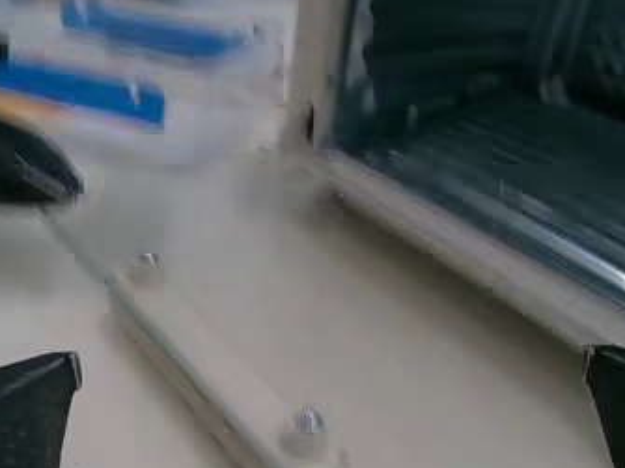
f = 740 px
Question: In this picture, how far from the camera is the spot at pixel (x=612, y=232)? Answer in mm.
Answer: Approx. 335 mm

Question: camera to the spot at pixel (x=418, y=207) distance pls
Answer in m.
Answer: Approx. 0.344 m

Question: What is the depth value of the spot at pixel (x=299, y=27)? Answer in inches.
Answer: Approx. 14.8 in

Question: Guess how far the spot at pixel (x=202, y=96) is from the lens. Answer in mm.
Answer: Approx. 535 mm

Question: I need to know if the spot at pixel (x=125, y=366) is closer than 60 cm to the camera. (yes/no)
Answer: Yes

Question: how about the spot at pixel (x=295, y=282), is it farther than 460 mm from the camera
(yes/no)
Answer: No

